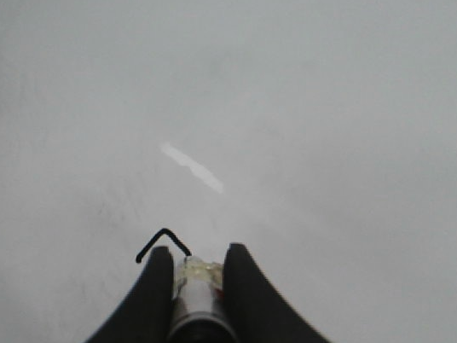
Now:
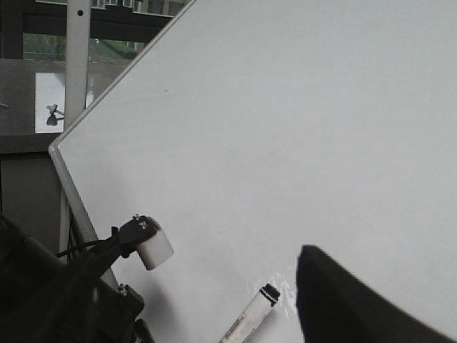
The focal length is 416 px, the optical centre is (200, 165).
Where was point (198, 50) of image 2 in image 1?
out of view
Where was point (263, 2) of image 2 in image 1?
out of view
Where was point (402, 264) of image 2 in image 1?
[177, 60]
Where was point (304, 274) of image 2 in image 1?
on the gripper
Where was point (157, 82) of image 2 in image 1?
out of view
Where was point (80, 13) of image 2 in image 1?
out of view
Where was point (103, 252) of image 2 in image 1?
on the gripper
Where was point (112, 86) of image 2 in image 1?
out of view
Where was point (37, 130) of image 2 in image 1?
out of view
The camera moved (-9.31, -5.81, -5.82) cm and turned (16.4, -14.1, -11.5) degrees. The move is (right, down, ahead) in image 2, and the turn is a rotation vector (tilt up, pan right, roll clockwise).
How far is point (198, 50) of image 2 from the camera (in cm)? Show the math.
In image 1: out of view, so can't triangulate
Depth by eye ~ 66.2 cm
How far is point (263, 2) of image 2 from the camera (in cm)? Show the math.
In image 1: out of view, so can't triangulate
Depth by eye ~ 62.7 cm
